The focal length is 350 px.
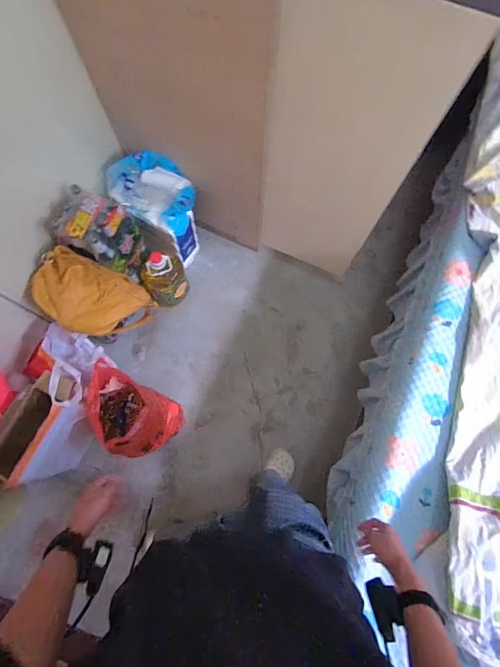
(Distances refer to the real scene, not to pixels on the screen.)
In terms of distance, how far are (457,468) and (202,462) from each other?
0.88 meters

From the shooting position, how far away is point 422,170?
1327 mm

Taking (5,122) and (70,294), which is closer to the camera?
(5,122)

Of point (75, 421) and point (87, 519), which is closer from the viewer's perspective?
point (87, 519)

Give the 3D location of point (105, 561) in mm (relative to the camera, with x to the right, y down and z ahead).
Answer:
(-220, 346, 533)

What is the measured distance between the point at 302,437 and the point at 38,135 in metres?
1.34

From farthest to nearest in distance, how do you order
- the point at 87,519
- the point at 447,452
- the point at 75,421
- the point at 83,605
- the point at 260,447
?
1. the point at 260,447
2. the point at 75,421
3. the point at 447,452
4. the point at 87,519
5. the point at 83,605

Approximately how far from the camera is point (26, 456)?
0.96m

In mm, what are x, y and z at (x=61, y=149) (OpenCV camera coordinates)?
(-577, -565, 1075)

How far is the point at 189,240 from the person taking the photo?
144.4 cm

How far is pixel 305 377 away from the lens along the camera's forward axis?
4.830ft

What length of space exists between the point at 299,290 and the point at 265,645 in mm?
1266

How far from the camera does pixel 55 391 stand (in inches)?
39.94

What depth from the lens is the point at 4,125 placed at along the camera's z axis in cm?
90.8

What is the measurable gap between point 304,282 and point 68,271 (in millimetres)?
920

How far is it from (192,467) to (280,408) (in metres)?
0.41

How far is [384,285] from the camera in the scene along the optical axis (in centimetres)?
147.0

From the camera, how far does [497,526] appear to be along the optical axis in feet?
2.53

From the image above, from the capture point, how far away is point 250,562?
0.50m

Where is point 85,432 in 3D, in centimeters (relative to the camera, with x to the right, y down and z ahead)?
(-57.1, 34.6, 122.0)

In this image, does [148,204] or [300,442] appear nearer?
[148,204]

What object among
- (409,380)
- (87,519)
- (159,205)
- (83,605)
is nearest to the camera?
(83,605)

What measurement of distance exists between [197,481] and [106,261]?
0.86 m
